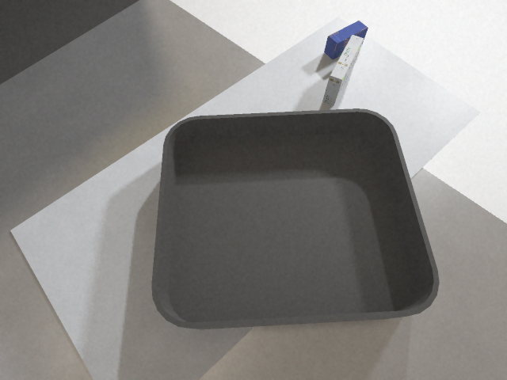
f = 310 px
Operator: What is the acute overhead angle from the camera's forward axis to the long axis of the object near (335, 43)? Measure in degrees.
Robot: About 57 degrees
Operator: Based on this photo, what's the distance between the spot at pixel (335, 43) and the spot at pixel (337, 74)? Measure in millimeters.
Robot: About 83 millimeters
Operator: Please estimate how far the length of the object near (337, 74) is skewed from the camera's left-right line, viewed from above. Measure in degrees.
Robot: About 63 degrees
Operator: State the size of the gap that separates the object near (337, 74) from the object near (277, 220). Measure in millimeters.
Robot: About 44 millimeters
